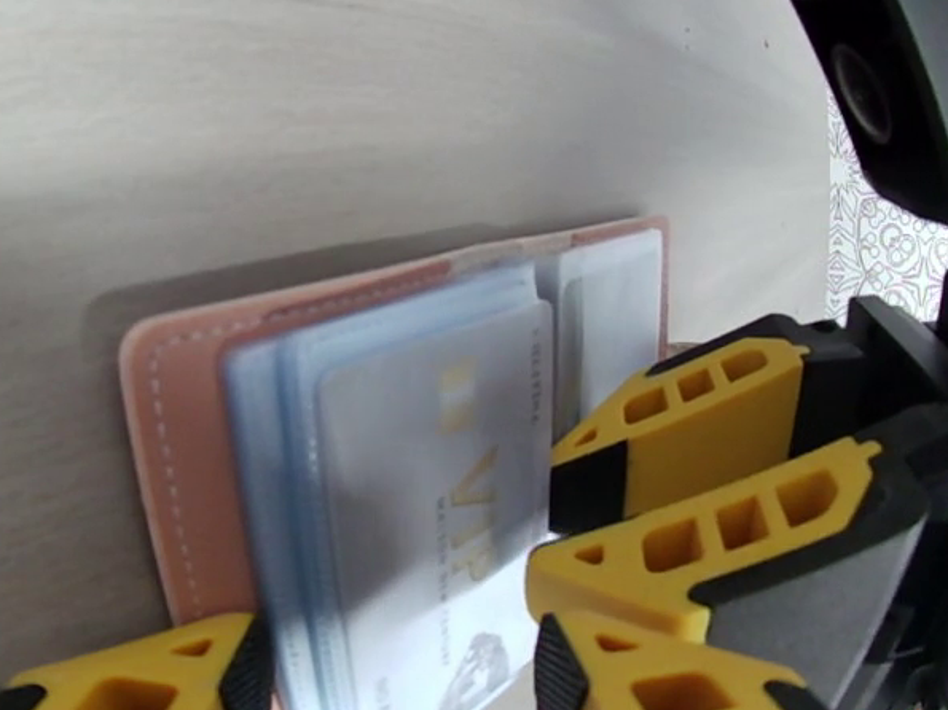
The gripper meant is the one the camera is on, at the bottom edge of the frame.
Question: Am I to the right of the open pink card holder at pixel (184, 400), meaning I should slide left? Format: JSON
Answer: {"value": true}

